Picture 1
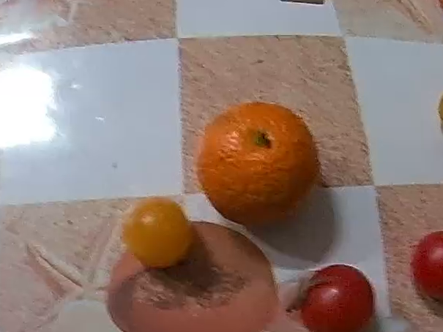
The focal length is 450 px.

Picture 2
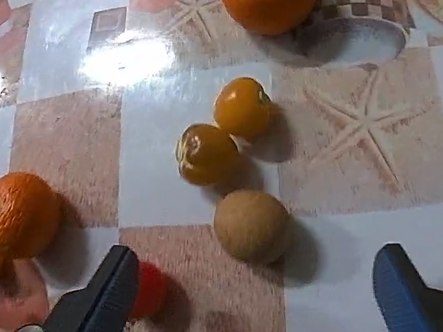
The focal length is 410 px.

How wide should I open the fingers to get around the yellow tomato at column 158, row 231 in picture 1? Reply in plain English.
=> That'd be about 2.0 centimeters.
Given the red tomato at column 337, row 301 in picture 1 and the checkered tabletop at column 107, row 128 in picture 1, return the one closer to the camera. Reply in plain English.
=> The red tomato is closer.
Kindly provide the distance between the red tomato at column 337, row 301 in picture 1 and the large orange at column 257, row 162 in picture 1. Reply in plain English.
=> It comes to 4.4 centimeters.
